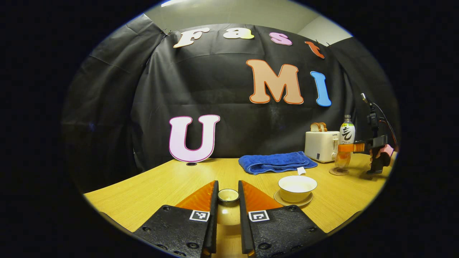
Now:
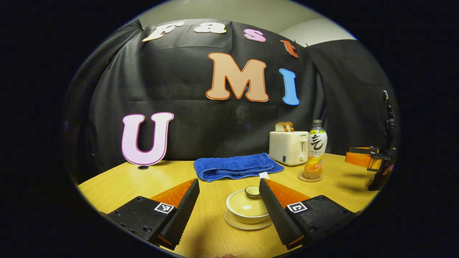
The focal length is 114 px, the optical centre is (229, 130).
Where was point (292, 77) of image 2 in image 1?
[323, 79]
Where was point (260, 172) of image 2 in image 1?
[297, 167]
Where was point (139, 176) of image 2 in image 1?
[188, 172]
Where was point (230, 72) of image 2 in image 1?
[267, 78]
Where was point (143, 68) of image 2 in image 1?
[184, 74]
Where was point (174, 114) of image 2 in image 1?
[220, 116]
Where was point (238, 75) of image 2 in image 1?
[275, 80]
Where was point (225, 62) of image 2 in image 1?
[262, 68]
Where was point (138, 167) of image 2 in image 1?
[186, 163]
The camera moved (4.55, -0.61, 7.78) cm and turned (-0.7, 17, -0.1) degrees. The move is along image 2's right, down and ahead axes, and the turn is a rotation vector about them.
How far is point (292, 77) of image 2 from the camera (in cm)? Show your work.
Same point in image 1: (323, 79)
Lens distortion: too large to triangulate
Estimated depth: about 70.7 cm
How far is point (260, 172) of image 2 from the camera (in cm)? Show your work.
Same point in image 1: (297, 167)
Lens distortion: too large to triangulate
Estimated depth: about 41.2 cm
